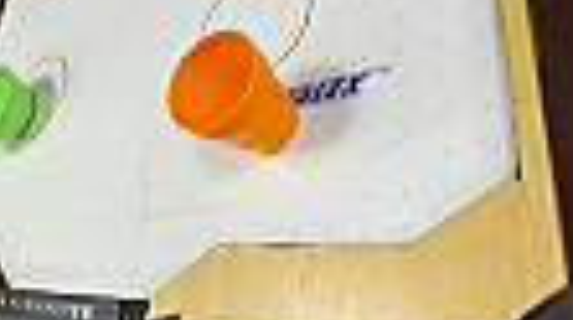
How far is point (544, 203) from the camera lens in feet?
0.803

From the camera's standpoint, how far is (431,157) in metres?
0.295

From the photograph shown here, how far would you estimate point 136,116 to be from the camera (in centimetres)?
46.7

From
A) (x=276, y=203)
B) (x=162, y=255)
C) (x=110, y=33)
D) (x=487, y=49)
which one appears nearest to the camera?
(x=487, y=49)

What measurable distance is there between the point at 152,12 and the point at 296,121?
26.6 cm

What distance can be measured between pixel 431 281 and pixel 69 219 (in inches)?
14.33

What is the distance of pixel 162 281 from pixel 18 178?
0.293m

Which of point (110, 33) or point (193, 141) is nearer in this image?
point (193, 141)

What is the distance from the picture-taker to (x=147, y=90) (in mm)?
472

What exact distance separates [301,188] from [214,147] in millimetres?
99

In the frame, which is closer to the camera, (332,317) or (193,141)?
(332,317)

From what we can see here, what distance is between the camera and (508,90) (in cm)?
28.6

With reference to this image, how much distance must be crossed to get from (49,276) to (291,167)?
0.934ft

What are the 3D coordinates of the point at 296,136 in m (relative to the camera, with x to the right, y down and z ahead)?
(0.007, -0.018, 0.352)

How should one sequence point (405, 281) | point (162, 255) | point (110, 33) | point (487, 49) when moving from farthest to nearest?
point (110, 33), point (162, 255), point (487, 49), point (405, 281)

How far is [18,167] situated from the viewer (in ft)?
1.824

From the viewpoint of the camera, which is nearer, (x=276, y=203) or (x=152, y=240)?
(x=276, y=203)

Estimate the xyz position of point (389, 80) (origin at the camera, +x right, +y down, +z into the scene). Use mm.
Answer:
(71, -56, 327)

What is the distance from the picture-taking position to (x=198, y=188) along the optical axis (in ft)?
1.274

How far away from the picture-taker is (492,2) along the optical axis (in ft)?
1.014

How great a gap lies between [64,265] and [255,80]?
29.7cm

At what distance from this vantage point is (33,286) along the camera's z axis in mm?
463

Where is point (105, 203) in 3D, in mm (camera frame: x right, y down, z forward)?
(-175, 43, 446)
